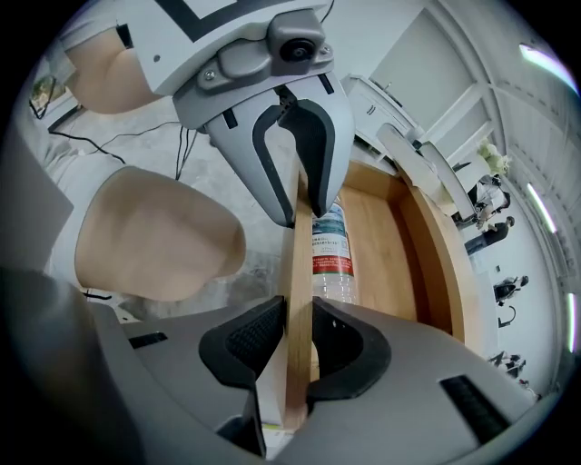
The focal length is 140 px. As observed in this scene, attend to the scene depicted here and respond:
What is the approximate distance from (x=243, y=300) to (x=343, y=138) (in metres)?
0.491

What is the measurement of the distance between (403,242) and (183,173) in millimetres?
851

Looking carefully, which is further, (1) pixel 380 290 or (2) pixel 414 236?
(2) pixel 414 236

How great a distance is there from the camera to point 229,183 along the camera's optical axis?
0.594m

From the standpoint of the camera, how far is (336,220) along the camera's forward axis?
15.1 centimetres

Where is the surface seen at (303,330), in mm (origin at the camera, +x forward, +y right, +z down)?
(84, 5, 69)

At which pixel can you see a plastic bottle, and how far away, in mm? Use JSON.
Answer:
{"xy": [329, 245], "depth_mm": 134}

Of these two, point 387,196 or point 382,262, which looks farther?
point 387,196

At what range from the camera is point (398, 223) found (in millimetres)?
249

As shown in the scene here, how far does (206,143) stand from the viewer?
2.131ft

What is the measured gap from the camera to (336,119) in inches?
3.15

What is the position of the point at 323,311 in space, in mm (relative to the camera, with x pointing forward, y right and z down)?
(82, 17, 53)

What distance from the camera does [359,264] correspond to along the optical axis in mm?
189

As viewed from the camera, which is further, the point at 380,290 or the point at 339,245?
the point at 380,290

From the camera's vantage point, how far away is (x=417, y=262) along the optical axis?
8.24 inches

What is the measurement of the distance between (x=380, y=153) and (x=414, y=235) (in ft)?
7.119

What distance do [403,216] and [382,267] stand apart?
0.156 meters

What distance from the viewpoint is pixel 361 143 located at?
1.780m
